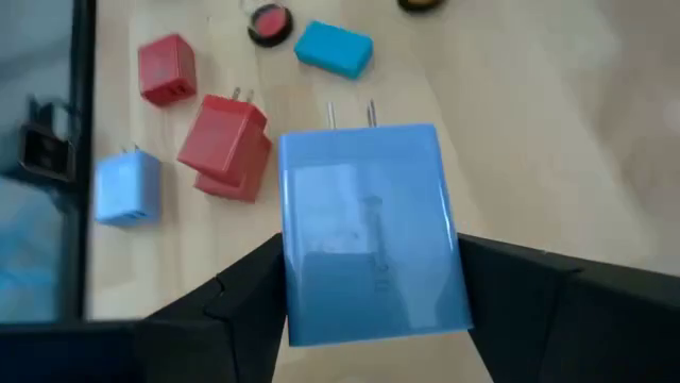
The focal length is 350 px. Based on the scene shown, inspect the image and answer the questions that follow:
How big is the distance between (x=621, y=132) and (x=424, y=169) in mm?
227

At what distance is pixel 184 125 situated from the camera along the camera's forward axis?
329 millimetres

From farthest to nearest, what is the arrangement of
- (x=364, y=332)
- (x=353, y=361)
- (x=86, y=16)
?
(x=86, y=16), (x=353, y=361), (x=364, y=332)

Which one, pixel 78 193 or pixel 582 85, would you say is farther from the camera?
pixel 78 193

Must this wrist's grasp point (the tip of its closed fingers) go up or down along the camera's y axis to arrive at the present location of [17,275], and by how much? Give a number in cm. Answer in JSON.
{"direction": "down", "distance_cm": 6.1}

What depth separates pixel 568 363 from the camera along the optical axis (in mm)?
56

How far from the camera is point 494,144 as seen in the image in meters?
0.255

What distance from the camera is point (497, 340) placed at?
7.6 centimetres

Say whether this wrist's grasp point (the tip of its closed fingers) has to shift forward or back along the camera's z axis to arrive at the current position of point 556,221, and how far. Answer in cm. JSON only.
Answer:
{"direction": "forward", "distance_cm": 12.0}

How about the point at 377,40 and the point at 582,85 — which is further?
the point at 377,40

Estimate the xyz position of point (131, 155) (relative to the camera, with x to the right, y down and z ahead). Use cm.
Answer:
(-17.9, -3.0, 29.6)

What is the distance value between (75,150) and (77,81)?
3.85 inches

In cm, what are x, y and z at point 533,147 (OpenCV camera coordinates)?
(14.0, -3.1, 24.7)

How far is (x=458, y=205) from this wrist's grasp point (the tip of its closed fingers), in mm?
158

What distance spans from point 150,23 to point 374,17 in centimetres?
25.6

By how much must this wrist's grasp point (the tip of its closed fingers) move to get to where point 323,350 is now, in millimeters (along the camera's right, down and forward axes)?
(-21, 93, 131)

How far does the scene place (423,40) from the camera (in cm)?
29.5

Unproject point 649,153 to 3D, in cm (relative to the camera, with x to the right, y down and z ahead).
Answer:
(20.7, -2.4, 22.8)

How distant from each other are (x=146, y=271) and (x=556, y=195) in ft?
1.062

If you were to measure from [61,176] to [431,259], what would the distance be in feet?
1.179

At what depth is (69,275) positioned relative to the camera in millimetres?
306

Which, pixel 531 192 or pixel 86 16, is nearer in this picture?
pixel 531 192

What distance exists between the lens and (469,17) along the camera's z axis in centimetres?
29.1

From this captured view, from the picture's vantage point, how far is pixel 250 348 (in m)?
0.068

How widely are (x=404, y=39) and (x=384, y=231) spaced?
259 mm

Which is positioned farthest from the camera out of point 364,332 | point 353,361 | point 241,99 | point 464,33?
point 241,99

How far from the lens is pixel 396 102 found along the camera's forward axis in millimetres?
283
